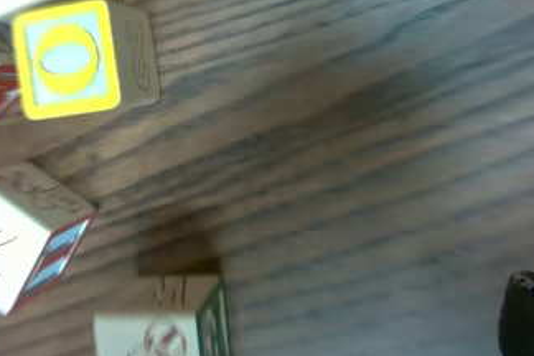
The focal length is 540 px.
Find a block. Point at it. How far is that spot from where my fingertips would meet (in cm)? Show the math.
Where the fingertips would meet: pixel (238, 299), depth ≈ 9.5 cm
Block: pixel (162, 333), depth ≈ 14.2 cm
Ahead = object depth − fingertip depth = 14.2 − 9.5 = 4.7 cm
Right of the fingertips ≈ -2.0 cm
Down from the fingertips ≈ 2.7 cm
Distance = √(ahead² + right² + down²) = √(4.7² + (-2.0)² + 2.7²) = 5.8 cm
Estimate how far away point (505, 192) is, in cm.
15.0
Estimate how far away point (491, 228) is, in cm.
15.1
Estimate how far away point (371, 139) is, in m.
0.157
